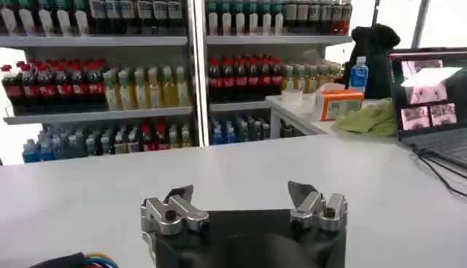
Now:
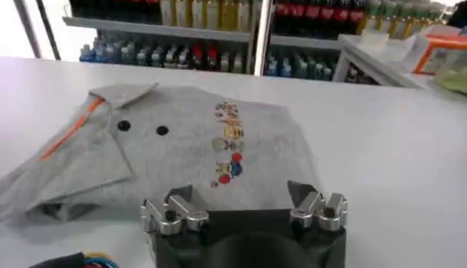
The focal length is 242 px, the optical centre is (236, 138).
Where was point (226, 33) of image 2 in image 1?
[171, 109]
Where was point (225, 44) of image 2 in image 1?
[171, 117]
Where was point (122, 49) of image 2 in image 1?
[69, 137]
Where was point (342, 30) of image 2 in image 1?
[269, 91]
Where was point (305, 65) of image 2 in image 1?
[245, 124]
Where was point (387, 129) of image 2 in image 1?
[296, 174]
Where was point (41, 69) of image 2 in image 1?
out of view
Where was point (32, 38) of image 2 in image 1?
out of view
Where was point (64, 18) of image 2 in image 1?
[5, 119]
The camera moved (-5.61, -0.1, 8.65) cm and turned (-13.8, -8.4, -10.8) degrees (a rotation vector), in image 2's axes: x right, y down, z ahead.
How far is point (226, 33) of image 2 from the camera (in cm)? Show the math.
Match in image 1: (171, 109)
Lens distortion: small
Corrected for the turn = (171, 109) rotated by (13.8, 8.4, 10.8) degrees = (217, 40)
Disparity in x = 217 - 226 = -9 px, too small to triangulate
Estimated depth ~ 115.5 cm
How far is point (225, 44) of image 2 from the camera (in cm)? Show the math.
Match in image 1: (171, 117)
Lens distortion: small
Corrected for the turn = (171, 117) rotated by (13.8, 8.4, 10.8) degrees = (216, 48)
Disparity in x = 216 - 225 = -9 px, too small to triangulate
Estimated depth ~ 137.5 cm
